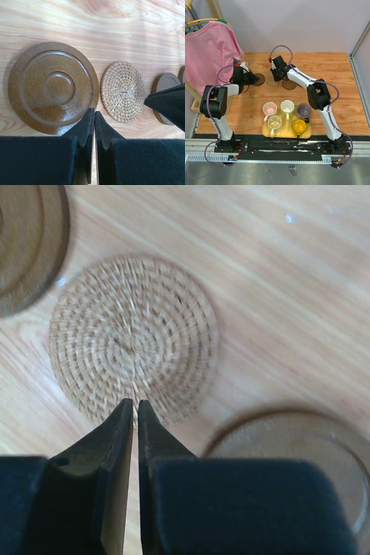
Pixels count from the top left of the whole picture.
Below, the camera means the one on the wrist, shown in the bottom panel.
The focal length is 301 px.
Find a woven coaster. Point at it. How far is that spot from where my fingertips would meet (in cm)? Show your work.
Where the fingertips would meet: pixel (135, 407), depth ≈ 14.9 cm
Woven coaster: pixel (133, 335), depth ≈ 16.6 cm
Forward = object depth − fingertip depth = 16.6 − 14.9 = 1.7 cm
Right of the fingertips ≈ -0.2 cm
Down from the fingertips ≈ -3.7 cm
Total distance = √(forward² + right² + down²) = √(1.7² + (-0.2)² + (-3.7)²) = 4.1 cm
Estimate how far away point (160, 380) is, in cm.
17.0
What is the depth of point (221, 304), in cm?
16.1
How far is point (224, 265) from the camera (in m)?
0.157
